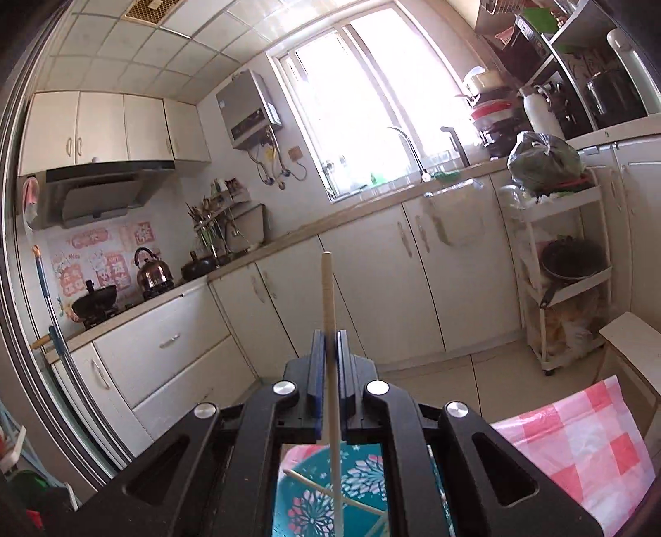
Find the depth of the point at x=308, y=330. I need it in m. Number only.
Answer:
1.23
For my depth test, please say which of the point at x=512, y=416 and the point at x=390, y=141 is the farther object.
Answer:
point at x=390, y=141
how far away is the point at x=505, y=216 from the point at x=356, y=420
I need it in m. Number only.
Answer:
0.95
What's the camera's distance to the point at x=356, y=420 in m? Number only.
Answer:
0.07
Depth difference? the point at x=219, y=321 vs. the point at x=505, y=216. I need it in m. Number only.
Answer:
0.62
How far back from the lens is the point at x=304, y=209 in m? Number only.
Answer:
1.62
